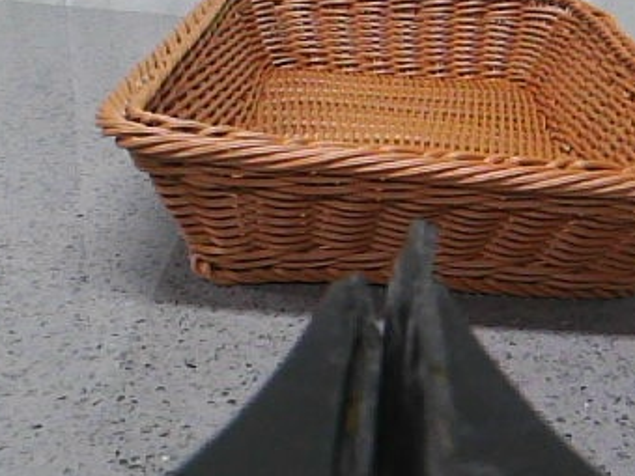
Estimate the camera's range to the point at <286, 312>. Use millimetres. It's about 337 millimetres away.
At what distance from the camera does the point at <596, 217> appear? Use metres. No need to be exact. 0.31 metres from the camera.
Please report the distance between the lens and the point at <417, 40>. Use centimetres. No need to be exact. 60 centimetres.
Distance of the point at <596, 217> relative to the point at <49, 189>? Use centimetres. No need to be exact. roughly 25 centimetres
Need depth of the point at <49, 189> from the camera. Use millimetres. Maybe 430 millimetres.
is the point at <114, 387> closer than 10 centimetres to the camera No
